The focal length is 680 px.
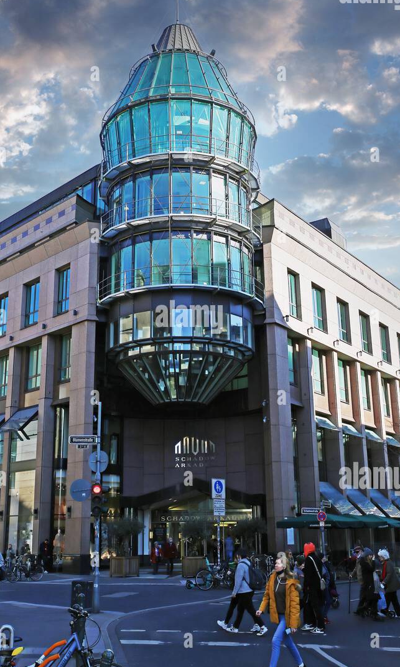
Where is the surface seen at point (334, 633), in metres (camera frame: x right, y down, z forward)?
(2.69, 5.95, 13.47)

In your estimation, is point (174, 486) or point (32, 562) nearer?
point (32, 562)

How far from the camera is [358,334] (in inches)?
1952

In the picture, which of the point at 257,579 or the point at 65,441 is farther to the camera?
the point at 65,441

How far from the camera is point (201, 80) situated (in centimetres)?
3862

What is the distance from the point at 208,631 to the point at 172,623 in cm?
176

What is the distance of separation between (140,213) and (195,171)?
3776 millimetres

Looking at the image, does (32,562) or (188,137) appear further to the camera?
(188,137)

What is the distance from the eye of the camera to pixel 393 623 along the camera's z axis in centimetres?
1516

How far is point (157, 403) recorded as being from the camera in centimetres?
3862

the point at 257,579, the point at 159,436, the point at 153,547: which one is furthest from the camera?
the point at 159,436

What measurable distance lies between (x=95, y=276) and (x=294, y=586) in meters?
30.5

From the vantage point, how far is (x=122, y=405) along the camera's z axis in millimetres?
41447

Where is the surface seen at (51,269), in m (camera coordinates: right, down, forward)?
(-8.86, -3.83, 40.63)

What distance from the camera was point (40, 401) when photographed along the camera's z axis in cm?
3892

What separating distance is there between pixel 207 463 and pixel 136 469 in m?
4.39

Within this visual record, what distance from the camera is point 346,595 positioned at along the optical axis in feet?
74.0

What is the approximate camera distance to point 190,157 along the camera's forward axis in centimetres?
3665

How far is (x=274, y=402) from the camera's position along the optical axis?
3769cm

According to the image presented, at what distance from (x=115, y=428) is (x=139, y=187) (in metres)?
14.9

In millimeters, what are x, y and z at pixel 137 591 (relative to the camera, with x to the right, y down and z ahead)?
(-2144, 8895, 23243)

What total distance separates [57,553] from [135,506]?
6530mm

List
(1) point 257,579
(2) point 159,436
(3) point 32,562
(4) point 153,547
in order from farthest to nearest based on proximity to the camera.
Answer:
(2) point 159,436 > (4) point 153,547 > (3) point 32,562 > (1) point 257,579
